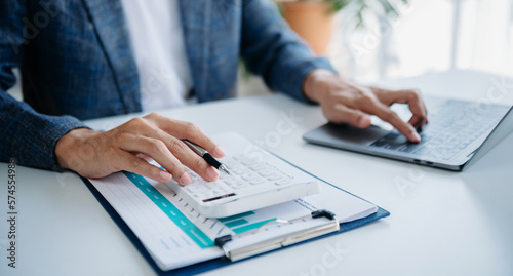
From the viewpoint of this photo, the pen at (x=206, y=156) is 75.6 centimetres away.
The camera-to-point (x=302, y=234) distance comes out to 65.5 centimetres.
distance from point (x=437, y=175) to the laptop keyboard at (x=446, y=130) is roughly 12.2 centimetres
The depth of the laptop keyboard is 88.9 centimetres.
